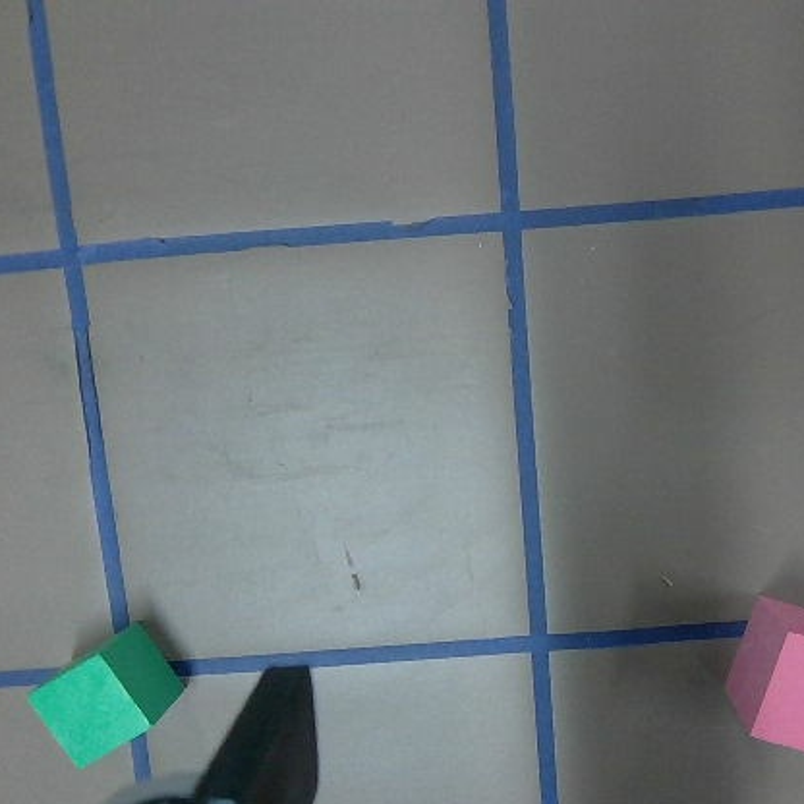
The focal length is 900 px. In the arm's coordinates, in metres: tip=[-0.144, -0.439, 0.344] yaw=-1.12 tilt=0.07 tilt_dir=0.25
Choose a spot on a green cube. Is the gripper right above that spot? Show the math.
Green cube: at (114, 690)
Where the gripper would land: (546, 447)
Offset right in the picture: about -0.226 m
Offset up in the picture: about -0.118 m
Picture right, in the arm's axes = (cos(yaw), sin(yaw)) = (cos(-1.12), sin(-1.12)) = (0.436, -0.900)
Picture up, in the arm's axes = (-sin(yaw), cos(yaw)) = (0.900, 0.436)
Move = offset right * picture right + offset up * picture up = -0.226 * (0.436, -0.900) + (-0.118) * (0.900, 0.436) = (-0.205, 0.152) m
New position = tip + move = (-0.144, -0.439) + (-0.205, 0.152) = (-0.349, -0.287) m
Distance to move = sqrt((-0.205)^2 + 0.152^2) = 0.255 m
Lined up (within 0.02 m)? 0.255 >= 0.02, so no
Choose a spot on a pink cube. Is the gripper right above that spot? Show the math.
Pink cube: at (795, 677)
Where the gripper would land: (546, 447)
Offset right in the picture: about 0.123 m
Offset up in the picture: about -0.112 m
Picture right, in the arm's axes = (cos(yaw), sin(yaw)) = (cos(-1.12), sin(-1.12)) = (0.436, -0.900)
Picture up, in the arm's axes = (-sin(yaw), cos(yaw)) = (0.900, 0.436)
Move = offset right * picture right + offset up * picture up = 0.123 * (0.436, -0.900) + (-0.112) * (0.900, 0.436) = (-0.047, -0.160) m
New position = tip + move = (-0.144, -0.439) + (-0.047, -0.160) = (-0.191, -0.599) m
Distance to move = sqrt((-0.047)^2 + (-0.160)^2) = 0.167 m
Lined up (within 0.02 m)? 0.167 >= 0.02, so no
